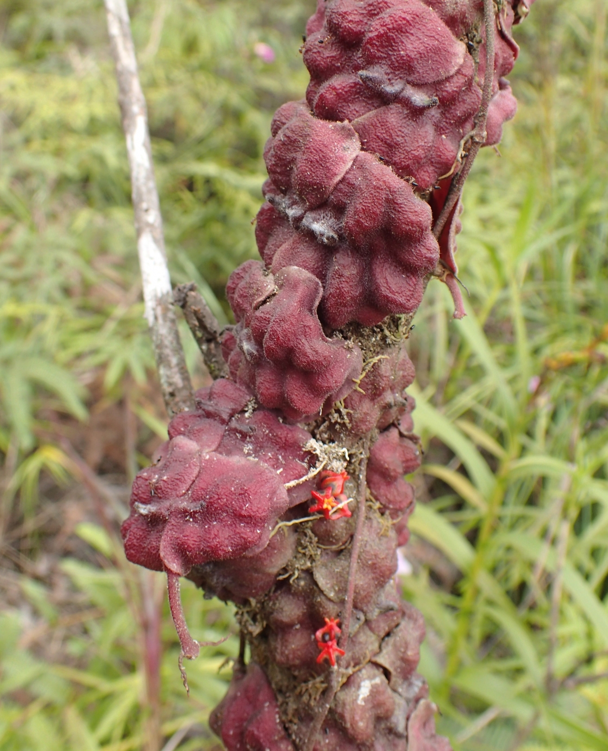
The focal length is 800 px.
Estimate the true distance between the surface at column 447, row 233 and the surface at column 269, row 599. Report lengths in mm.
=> 80
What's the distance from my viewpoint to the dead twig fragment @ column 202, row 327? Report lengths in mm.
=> 180
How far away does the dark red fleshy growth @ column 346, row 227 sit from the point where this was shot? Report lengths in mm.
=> 142
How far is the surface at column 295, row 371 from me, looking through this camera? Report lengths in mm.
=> 145
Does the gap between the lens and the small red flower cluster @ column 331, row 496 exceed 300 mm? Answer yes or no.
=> no
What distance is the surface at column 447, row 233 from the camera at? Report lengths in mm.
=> 153
